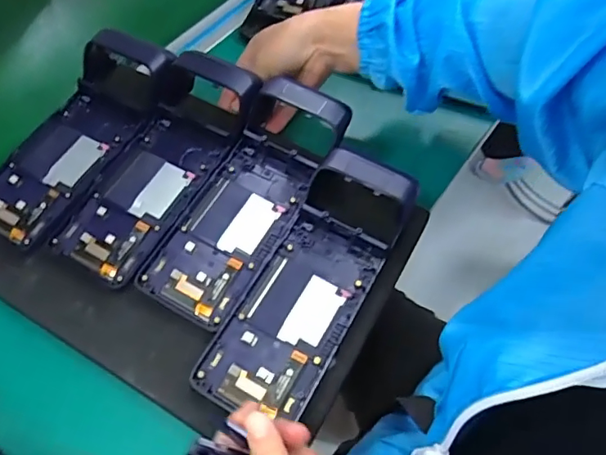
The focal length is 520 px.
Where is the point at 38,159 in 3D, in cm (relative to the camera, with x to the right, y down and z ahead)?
(-23.6, -6.0, 45.1)

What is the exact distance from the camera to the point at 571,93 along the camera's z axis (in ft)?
1.16

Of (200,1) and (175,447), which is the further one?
(200,1)

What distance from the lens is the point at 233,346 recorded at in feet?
1.23

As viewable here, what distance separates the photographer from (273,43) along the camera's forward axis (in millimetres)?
472

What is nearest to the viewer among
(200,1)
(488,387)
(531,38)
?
(488,387)

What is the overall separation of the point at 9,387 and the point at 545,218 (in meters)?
1.39

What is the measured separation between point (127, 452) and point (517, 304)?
27.5 cm

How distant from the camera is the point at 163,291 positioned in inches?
15.42

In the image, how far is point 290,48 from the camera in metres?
0.46

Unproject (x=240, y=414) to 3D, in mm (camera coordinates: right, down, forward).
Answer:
(-37, 111, 305)

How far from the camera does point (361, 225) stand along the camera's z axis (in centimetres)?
42.0

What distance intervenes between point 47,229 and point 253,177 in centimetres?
17.5

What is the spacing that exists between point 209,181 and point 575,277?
0.29 metres

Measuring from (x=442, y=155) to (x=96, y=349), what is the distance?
0.37 meters

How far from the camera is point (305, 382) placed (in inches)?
14.29

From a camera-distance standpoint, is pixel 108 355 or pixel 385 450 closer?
pixel 108 355

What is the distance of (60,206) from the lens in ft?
1.40

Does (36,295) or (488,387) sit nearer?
(488,387)

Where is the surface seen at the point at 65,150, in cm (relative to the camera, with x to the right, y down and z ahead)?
(-21.5, -7.0, 45.9)

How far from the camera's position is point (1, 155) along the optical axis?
0.99 metres

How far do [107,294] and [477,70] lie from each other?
1.079ft

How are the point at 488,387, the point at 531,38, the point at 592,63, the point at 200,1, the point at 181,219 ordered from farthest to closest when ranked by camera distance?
the point at 200,1 > the point at 181,219 > the point at 531,38 > the point at 592,63 > the point at 488,387
